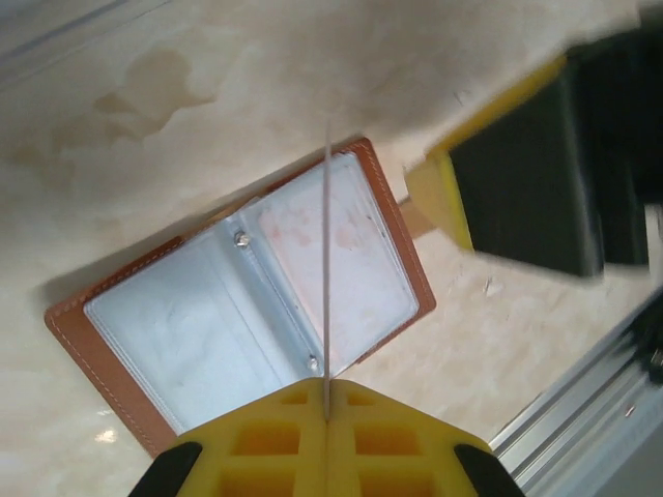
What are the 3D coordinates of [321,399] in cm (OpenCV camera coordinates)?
(-0.1, 2.9, 8.0)

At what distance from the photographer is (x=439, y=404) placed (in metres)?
0.252

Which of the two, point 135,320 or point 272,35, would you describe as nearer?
point 135,320

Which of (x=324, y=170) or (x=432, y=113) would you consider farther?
(x=432, y=113)

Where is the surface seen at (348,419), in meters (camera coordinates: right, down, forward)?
(0.004, 0.029, 0.071)

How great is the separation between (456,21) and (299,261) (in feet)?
0.506

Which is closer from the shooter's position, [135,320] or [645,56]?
[645,56]

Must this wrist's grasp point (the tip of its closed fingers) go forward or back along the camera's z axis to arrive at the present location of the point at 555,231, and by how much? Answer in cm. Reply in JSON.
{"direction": "forward", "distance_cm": 1.9}

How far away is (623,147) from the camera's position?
10.4cm

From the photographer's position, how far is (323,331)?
200 mm

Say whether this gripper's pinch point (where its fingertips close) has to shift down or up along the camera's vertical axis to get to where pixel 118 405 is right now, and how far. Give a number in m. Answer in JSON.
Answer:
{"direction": "down", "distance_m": 0.027}

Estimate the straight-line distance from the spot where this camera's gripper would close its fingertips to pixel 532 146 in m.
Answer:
0.083

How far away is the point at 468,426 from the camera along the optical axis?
0.872 ft

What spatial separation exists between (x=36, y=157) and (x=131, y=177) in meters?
0.032

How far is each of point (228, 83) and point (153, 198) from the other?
2.30 inches

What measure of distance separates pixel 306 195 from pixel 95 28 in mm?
103

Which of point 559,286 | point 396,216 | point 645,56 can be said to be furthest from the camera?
point 559,286

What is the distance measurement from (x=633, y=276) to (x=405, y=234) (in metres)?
0.225

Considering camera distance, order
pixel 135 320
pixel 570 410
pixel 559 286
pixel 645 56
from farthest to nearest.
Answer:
1. pixel 570 410
2. pixel 559 286
3. pixel 135 320
4. pixel 645 56

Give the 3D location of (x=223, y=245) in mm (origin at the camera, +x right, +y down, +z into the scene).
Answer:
(-42, -3, 170)

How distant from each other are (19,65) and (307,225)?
123mm

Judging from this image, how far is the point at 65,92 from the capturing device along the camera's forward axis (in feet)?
0.495

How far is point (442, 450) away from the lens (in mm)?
61

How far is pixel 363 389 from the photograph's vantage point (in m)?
0.083

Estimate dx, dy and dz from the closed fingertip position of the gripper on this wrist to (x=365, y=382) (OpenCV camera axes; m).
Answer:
(0.022, 0.038, 0.133)

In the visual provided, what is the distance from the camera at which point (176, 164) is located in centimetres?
17.0

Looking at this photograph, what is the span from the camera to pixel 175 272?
16.2 cm
